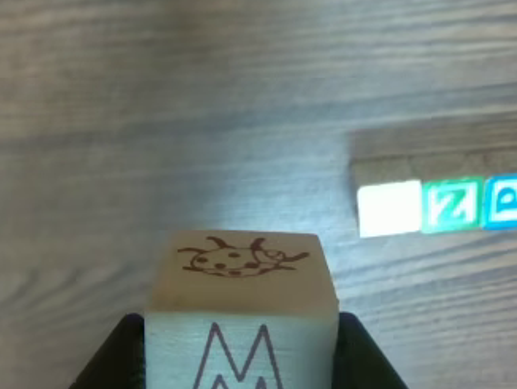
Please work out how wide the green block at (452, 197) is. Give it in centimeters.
2.8

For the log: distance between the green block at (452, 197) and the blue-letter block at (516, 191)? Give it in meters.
0.031

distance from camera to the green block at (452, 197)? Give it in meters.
0.256

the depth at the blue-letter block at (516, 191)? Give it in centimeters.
25.3

